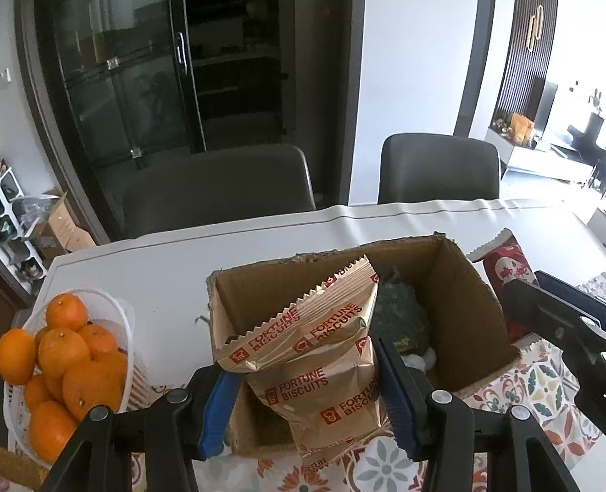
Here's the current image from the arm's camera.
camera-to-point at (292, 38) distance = 111 cm
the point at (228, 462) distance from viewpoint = 23 cm
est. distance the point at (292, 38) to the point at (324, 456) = 150 cm
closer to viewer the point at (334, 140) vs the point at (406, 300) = the point at (406, 300)
